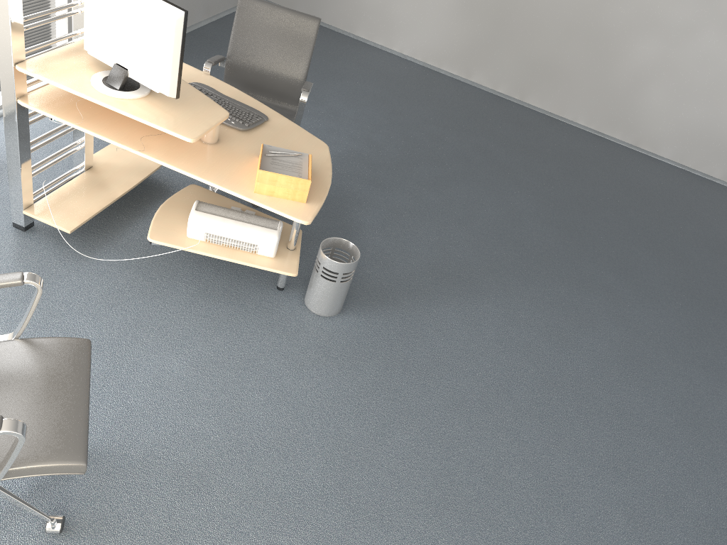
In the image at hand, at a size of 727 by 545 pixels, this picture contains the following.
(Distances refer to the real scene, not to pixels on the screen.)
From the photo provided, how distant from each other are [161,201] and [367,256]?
1.25m

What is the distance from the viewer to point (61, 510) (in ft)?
7.16

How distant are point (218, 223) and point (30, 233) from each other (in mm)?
1014

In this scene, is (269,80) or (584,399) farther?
(269,80)

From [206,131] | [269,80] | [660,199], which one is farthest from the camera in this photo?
[660,199]

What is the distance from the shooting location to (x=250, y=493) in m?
2.43

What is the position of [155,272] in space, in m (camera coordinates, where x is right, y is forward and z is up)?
(-1.06, 3.21, 0.00)

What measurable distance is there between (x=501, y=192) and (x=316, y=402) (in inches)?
108

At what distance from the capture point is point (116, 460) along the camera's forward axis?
238 cm

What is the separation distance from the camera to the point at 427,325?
3474mm

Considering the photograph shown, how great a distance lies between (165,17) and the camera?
2.48 m

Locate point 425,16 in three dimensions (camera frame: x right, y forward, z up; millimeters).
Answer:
(635, 6439, 2618)

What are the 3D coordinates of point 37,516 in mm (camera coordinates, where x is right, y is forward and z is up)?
(-1077, 2083, -807)

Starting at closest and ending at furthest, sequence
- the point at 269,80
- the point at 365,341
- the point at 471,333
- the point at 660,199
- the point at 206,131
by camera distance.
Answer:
1. the point at 206,131
2. the point at 365,341
3. the point at 471,333
4. the point at 269,80
5. the point at 660,199

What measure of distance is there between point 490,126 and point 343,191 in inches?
88.2

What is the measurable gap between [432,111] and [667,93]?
93.8 inches

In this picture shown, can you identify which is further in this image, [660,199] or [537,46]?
[537,46]

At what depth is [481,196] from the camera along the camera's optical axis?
15.7ft

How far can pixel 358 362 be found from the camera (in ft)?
10.2

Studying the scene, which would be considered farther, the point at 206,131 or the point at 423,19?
the point at 423,19

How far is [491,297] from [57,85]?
2563mm

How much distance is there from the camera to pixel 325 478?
2564 mm

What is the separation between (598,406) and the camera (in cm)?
335
